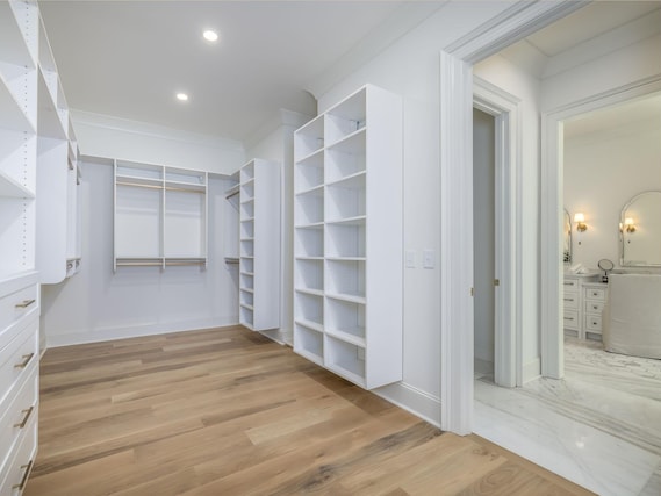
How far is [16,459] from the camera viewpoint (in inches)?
47.6

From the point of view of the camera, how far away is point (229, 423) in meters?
2.05

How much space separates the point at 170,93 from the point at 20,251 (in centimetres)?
250

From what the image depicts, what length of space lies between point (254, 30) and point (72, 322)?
3.84 m

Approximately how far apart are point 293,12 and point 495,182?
213 centimetres

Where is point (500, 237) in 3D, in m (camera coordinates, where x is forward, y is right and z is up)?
(2.84, 1.45, 0.09)

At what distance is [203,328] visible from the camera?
455 centimetres

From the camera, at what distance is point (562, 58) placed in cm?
289

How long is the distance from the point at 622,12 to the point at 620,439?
2886mm

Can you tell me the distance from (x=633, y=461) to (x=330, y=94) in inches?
131

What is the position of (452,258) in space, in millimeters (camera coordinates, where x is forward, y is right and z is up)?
(2000, 739, -64)

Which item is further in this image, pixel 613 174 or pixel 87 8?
pixel 613 174

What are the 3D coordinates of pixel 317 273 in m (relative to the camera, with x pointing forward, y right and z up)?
(3.16, -0.13, -0.25)

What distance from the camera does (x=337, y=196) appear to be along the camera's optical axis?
104 inches

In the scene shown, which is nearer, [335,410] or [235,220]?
[335,410]

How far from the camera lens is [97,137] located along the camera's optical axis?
151 inches

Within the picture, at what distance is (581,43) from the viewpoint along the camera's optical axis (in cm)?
278

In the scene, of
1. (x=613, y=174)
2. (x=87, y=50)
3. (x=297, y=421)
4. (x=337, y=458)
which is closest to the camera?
(x=337, y=458)

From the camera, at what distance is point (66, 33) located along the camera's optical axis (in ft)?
7.72

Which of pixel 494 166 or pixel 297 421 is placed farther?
pixel 494 166

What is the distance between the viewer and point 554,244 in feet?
9.53

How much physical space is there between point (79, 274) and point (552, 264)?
5102mm

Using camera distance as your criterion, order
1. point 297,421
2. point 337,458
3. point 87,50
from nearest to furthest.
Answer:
point 337,458 → point 297,421 → point 87,50
